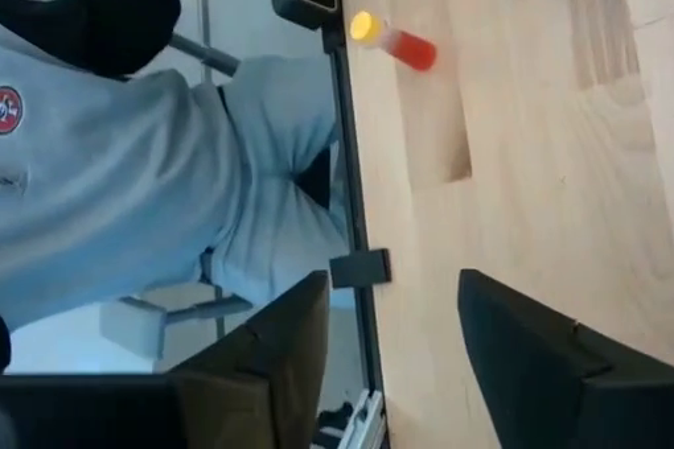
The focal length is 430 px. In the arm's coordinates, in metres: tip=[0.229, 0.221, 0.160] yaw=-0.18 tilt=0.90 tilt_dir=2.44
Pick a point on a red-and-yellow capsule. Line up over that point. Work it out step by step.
Red-and-yellow capsule: pixel (391, 38)
Going straight down, the gripper lands at: (599, 259)
Offset right in the picture ≈ -0.093 m
Offset up in the picture ≈ 0.128 m
Picture right, in the arm's axes = (cos(yaw), sin(yaw)) = (cos(-0.18), sin(-0.18)) = (0.984, -0.179)
Picture up, in the arm's axes = (-sin(yaw), cos(yaw)) = (0.179, 0.984)
Move = offset right · picture right + offset up · picture up = -0.093 · (0.984, -0.179) + 0.128 · (0.179, 0.984) = (-0.069, 0.143) m
Target = tip + move = (0.229, 0.221) + (-0.069, 0.143) = (0.160, 0.364) m
Length of the move = √((-0.069)² + 0.143²) = 0.159 m
Already lined up (within 0.02 m)? 0.159 ≥ 0.02, so no
